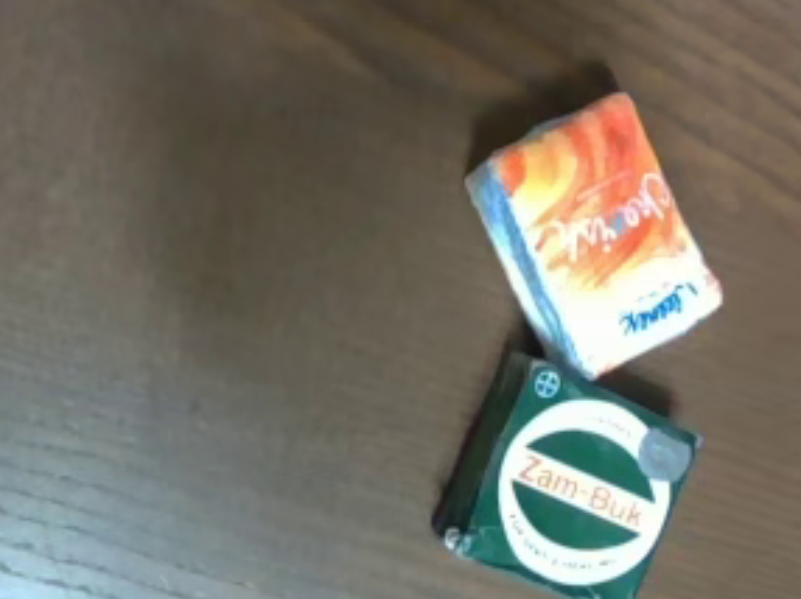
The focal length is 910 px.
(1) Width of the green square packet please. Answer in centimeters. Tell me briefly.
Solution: Looks like 6.5 centimetres.
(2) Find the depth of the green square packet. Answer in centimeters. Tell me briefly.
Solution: 26.9 centimetres or so.
